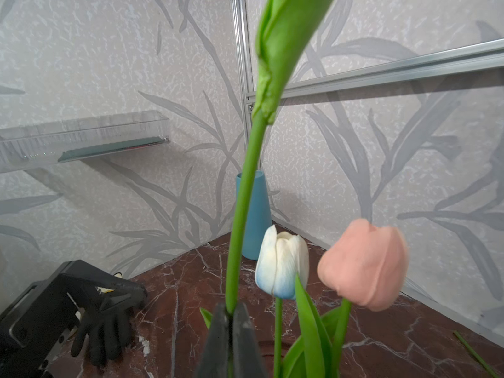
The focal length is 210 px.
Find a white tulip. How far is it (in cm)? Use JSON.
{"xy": [282, 261], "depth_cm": 13.6}
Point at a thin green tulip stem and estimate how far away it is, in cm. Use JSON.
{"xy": [345, 306], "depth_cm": 11.8}
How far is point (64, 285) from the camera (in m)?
0.202
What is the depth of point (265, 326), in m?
0.403
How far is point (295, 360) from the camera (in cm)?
14.6
